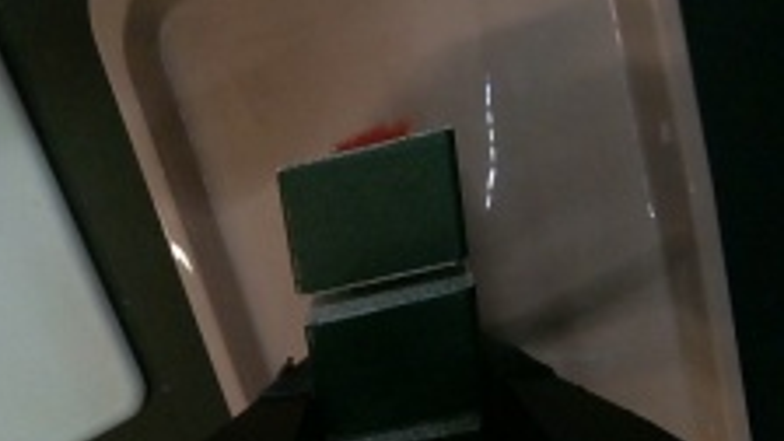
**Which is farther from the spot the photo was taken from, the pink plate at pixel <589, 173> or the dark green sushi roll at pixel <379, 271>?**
the pink plate

